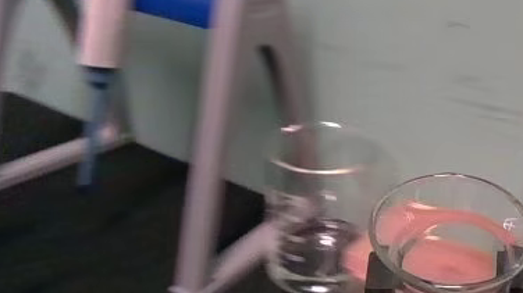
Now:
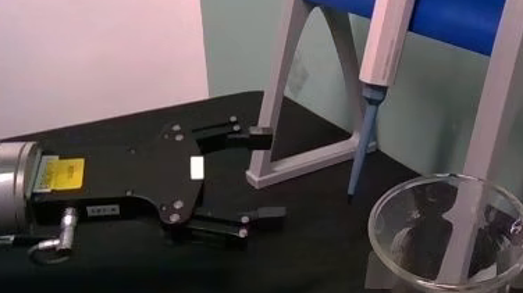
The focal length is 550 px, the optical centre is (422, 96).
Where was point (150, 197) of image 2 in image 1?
out of view
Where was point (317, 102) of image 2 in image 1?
[58, 96]
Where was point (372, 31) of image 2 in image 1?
[88, 10]
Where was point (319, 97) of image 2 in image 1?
[60, 92]
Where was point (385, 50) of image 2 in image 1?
[106, 30]
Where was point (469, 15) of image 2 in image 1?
out of view
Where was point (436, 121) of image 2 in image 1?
[188, 104]
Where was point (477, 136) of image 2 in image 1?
[207, 109]
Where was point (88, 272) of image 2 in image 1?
out of view
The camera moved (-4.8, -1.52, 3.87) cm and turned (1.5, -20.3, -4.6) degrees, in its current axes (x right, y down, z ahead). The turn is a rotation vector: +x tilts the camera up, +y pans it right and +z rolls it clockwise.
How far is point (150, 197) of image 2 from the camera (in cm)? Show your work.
In image 1: out of view, so can't triangulate
Depth: about 34.3 cm
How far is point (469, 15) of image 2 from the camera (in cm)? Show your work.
In image 1: out of view, so can't triangulate
Depth: about 40.3 cm
